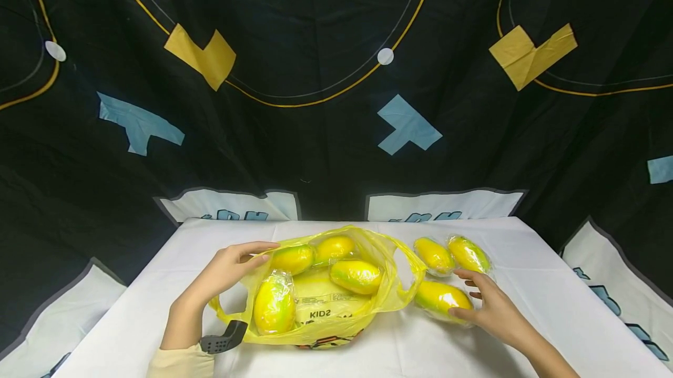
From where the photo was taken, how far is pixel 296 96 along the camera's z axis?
484 millimetres

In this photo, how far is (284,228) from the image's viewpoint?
0.710 metres

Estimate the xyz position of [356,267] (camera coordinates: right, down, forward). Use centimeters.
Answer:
(2.5, 17.8, 51.2)

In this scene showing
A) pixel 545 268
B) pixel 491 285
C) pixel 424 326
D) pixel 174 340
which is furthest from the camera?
pixel 545 268

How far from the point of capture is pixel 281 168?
61.6cm

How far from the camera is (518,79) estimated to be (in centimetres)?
48.2

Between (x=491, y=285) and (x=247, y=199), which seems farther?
(x=247, y=199)

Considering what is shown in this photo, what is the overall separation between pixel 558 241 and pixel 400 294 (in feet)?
1.962

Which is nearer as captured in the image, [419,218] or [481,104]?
[481,104]

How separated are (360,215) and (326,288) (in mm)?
247

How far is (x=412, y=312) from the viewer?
0.501 metres

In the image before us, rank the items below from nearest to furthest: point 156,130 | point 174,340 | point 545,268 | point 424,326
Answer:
point 174,340 < point 424,326 < point 156,130 < point 545,268

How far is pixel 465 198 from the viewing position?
0.690 metres

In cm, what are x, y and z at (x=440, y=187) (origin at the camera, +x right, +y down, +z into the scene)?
(25.1, -0.3, 66.0)

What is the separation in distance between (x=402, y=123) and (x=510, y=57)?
223 mm

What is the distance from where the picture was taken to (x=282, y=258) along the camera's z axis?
527 mm

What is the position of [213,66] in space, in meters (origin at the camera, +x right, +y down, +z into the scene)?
(-0.248, -0.258, 0.486)

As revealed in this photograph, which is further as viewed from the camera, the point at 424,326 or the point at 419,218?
the point at 419,218

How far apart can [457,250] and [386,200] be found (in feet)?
0.718

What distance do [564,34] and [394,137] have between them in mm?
337

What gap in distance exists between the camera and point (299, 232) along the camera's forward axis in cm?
69.1

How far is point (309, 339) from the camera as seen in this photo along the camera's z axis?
41.8 cm

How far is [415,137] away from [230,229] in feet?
1.790
